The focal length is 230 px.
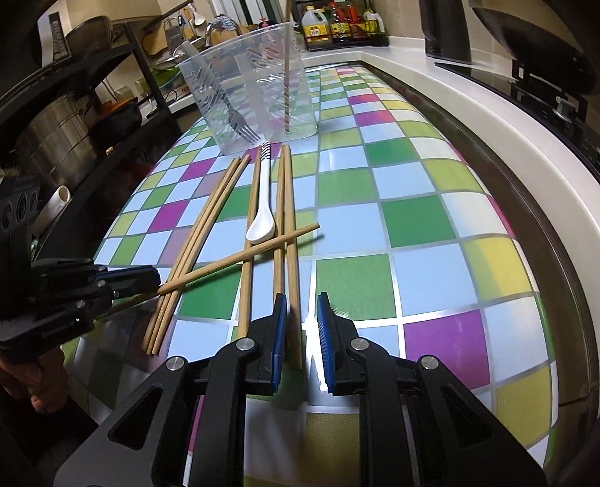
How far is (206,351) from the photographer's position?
0.129 metres

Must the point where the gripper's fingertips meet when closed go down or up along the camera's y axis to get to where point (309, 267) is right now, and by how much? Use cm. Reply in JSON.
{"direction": "up", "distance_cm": 2.2}

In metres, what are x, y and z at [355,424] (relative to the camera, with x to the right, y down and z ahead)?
(0.028, 0.089, 0.087)

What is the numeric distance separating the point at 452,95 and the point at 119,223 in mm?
496

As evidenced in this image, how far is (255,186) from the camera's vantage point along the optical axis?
0.220 m

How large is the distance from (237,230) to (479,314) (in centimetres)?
18.9

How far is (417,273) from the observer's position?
0.417 feet

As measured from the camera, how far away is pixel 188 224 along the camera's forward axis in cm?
21.8

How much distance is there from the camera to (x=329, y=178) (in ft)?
0.676

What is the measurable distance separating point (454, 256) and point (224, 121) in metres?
0.303

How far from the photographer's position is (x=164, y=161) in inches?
14.20

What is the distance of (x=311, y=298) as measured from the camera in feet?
0.454

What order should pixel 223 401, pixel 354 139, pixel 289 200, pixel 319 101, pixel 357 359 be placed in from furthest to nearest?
pixel 319 101 → pixel 354 139 → pixel 289 200 → pixel 357 359 → pixel 223 401

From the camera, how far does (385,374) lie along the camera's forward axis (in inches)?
2.44

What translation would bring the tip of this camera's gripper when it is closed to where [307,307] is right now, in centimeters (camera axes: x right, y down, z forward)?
(0.3, 0.1, 0.6)

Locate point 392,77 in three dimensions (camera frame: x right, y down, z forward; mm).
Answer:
(217, -392, 398)

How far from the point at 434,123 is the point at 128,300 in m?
0.437

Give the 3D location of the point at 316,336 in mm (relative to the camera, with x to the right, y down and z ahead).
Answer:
(9, 51, 122)

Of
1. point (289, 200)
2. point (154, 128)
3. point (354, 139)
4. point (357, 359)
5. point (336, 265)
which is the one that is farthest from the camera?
point (154, 128)

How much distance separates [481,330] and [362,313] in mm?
73

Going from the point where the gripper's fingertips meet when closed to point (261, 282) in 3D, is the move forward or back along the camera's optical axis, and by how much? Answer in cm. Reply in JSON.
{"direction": "forward", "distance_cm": 2.4}

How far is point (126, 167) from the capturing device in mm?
648

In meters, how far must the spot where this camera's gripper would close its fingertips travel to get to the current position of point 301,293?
0.014

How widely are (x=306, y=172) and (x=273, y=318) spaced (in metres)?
0.165

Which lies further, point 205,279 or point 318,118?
point 318,118

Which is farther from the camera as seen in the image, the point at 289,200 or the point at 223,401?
the point at 289,200
